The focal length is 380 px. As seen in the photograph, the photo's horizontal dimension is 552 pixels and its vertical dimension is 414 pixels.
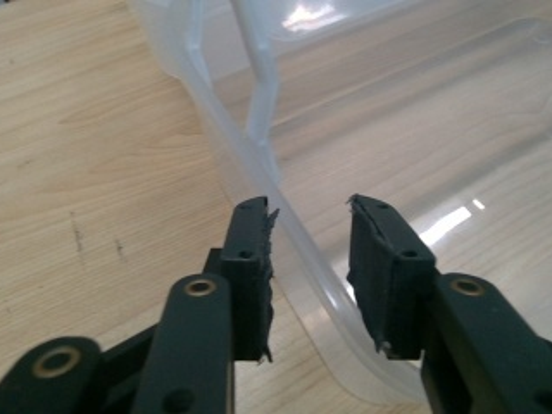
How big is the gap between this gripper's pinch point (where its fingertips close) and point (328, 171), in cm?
12.9

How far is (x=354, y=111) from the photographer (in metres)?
0.26

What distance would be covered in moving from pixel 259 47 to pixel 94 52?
0.450ft

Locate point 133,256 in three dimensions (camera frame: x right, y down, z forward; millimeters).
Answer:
(-81, 28, 211)

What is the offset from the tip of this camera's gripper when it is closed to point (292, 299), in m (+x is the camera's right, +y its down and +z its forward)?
(0.000, 0.041, 0.082)

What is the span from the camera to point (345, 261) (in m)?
0.21

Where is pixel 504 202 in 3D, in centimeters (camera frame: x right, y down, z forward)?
(13.5, -0.3, 22.1)

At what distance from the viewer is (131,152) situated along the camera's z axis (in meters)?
0.25

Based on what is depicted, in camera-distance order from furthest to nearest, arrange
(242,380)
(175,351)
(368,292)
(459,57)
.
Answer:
(459,57), (242,380), (368,292), (175,351)

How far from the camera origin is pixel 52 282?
204mm

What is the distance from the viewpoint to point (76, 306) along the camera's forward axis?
0.647ft

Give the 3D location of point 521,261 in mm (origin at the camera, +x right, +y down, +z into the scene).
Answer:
(133, 29, 203)

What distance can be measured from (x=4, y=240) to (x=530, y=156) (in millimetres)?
328

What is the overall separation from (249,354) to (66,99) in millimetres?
273

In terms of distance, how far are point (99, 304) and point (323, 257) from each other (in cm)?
12.2

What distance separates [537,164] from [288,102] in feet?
0.54

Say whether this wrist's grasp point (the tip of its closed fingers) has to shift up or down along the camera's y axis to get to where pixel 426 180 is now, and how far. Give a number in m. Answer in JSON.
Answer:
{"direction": "up", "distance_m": 0.024}

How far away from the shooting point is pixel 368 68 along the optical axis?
0.29 m

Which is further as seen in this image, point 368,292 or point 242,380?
point 242,380

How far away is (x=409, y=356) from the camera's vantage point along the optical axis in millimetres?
78

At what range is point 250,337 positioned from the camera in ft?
0.26

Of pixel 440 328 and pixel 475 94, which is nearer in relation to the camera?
pixel 440 328

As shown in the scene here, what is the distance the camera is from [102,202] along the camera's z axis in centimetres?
23.0

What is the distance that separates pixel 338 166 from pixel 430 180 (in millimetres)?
56

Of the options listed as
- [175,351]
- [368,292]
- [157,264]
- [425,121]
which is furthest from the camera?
[425,121]

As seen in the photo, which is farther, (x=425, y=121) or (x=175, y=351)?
(x=425, y=121)

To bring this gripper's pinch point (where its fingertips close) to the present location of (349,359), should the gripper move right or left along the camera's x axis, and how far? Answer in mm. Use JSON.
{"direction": "right", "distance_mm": 27}
